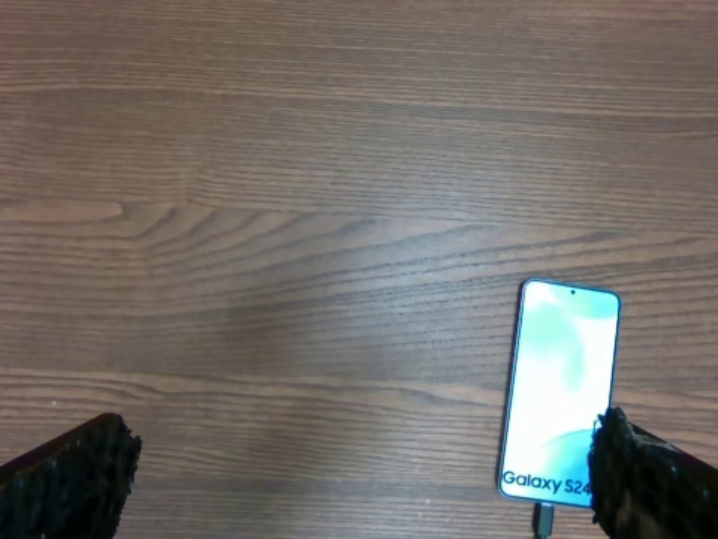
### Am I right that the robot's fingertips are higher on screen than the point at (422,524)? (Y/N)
Y.

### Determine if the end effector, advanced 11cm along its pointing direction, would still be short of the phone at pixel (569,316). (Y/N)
Y

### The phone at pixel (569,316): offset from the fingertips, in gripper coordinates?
Move 15cm right, 12cm down and 24cm forward.

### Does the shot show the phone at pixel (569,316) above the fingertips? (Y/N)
Y.

